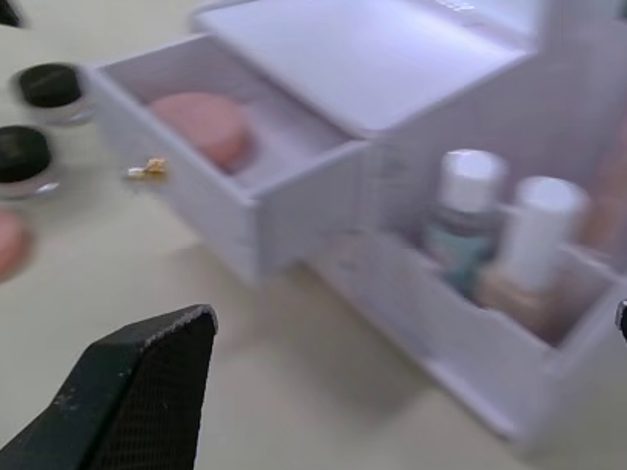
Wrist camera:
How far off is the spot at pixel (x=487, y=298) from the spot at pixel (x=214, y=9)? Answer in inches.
The distance separating the spot at pixel (x=214, y=9) and the spot at pixel (x=487, y=298) is roughly 8.8 inches.
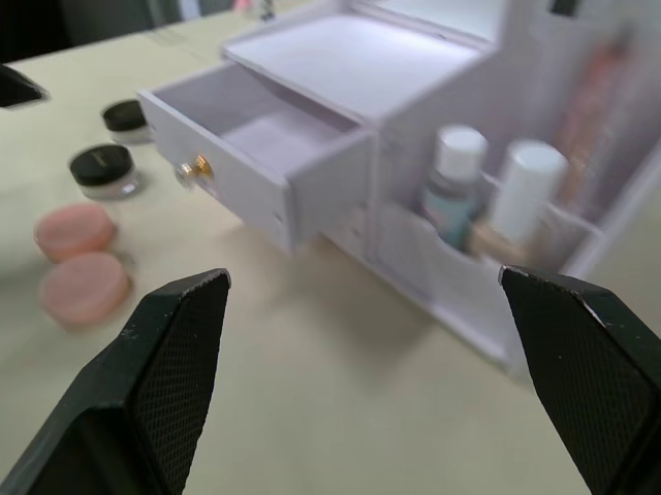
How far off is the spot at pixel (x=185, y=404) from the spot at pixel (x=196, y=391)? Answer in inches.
The distance separating the spot at pixel (x=196, y=391) and the spot at pixel (x=185, y=404) is roughly 0.2 inches.
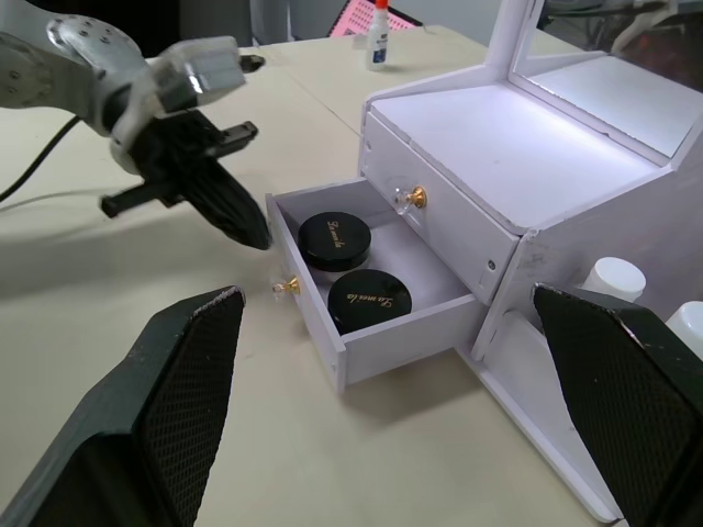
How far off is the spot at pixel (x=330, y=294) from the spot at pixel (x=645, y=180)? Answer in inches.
The distance separating the spot at pixel (x=645, y=180) and the spot at pixel (x=330, y=294) is roughly 7.4 inches.
